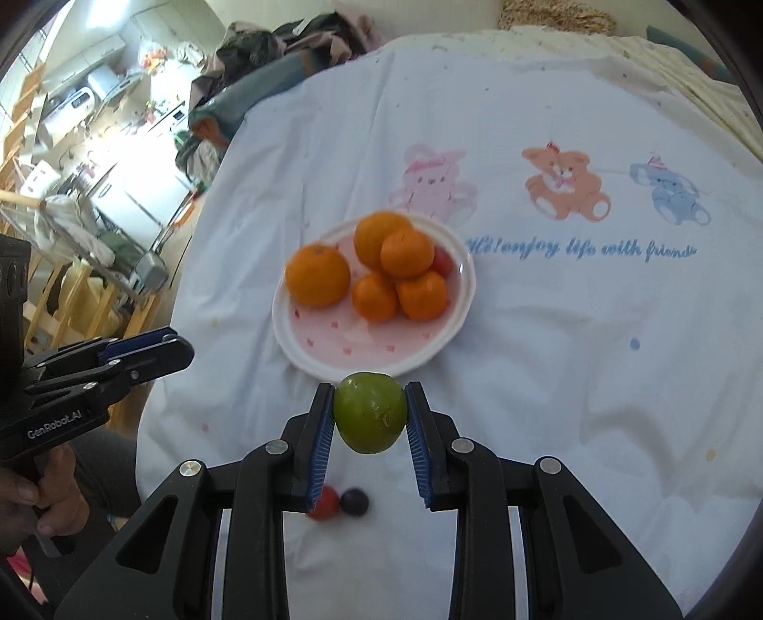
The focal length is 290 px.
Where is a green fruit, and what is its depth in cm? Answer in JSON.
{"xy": [369, 401], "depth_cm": 10.6}
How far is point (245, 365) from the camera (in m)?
0.280
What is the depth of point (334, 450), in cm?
22.4
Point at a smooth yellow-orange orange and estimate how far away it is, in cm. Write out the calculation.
Location: (316, 276)
Endpoints: (286, 285), (348, 266)
Size in pixels = √((348 - 286)² + (285 - 266)²) = 65 px
Actual size ≈ 6.2 cm
Depth = focal length · actual size / size in pixels = 290 · 6.2 / 65 = 27.7 cm
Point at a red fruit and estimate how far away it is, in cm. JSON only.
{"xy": [327, 507], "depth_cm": 18.2}
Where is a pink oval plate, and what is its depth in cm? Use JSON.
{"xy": [329, 343], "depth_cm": 27.5}
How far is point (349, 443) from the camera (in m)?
0.112
